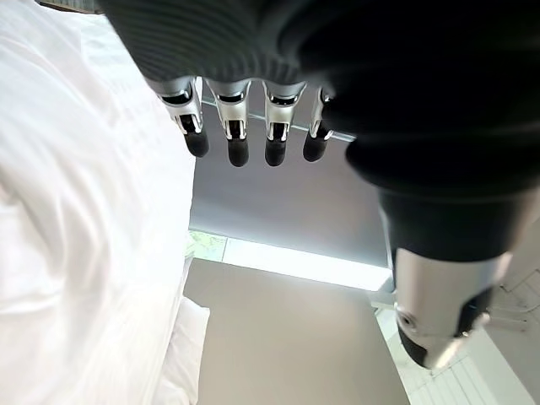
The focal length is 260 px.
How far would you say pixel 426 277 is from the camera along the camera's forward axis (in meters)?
0.086

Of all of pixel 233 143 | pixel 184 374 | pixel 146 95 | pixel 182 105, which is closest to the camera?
pixel 182 105

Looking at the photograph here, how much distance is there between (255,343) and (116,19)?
1622mm

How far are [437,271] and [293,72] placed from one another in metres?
0.073

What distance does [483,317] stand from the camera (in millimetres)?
94

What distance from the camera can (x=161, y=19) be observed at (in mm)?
62

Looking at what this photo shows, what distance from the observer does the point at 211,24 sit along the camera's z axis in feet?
0.202

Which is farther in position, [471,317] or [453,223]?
[471,317]

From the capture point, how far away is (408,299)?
0.097m

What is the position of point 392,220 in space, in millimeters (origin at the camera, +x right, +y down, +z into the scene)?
(36, 1, 80)

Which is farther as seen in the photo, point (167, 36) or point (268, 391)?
point (268, 391)

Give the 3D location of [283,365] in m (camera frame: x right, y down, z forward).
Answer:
(0.049, 0.817, 1.447)

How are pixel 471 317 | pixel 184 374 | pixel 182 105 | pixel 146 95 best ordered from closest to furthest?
pixel 471 317
pixel 182 105
pixel 146 95
pixel 184 374

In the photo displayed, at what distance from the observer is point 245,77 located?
7.8 centimetres

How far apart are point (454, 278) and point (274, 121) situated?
0.403 ft

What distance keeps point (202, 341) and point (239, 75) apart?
1.518 m

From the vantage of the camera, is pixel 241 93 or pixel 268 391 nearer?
pixel 241 93

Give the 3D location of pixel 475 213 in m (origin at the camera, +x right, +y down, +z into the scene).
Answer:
(0.050, -0.001, 0.065)

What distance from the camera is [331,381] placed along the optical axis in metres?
1.461

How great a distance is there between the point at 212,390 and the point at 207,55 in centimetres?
147.4

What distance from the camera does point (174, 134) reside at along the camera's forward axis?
31.33 inches

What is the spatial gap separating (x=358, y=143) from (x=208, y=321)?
5.330 feet

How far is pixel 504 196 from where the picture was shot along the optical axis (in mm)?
60
